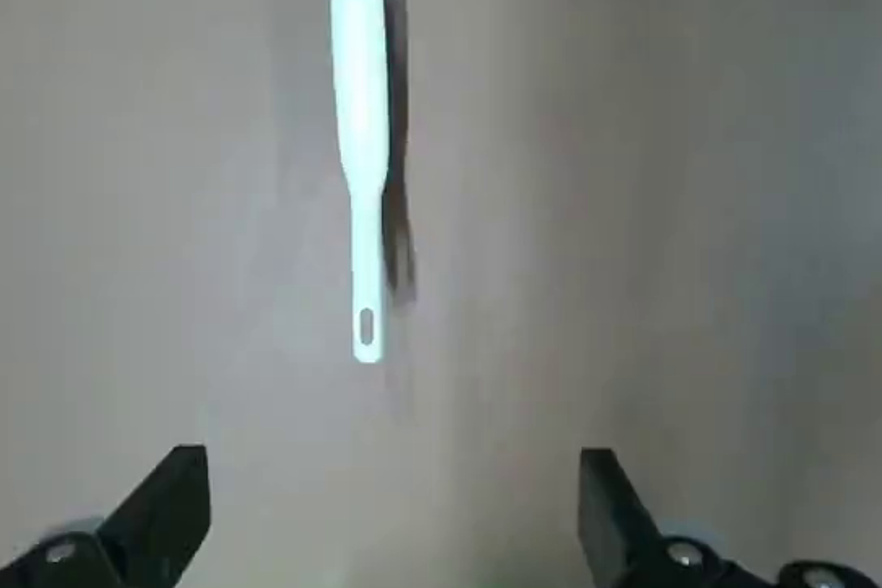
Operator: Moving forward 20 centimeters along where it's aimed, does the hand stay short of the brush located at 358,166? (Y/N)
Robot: Y
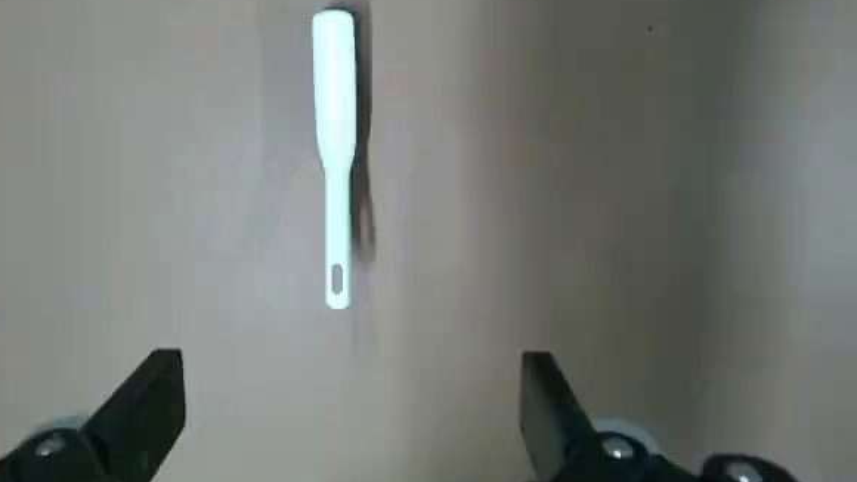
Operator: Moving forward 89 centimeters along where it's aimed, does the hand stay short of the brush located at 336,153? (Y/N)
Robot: N
